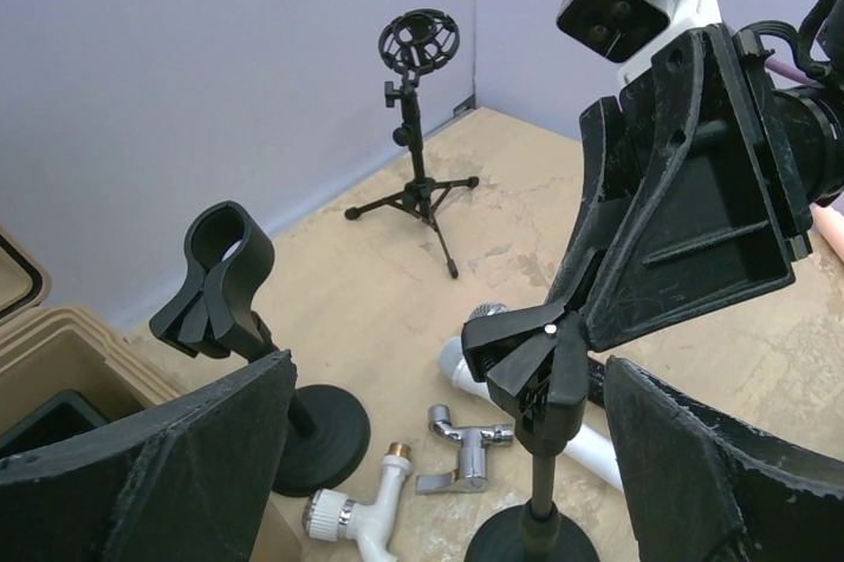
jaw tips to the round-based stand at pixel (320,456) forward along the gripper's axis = 10.8 cm.
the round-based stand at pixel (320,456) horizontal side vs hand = Left.
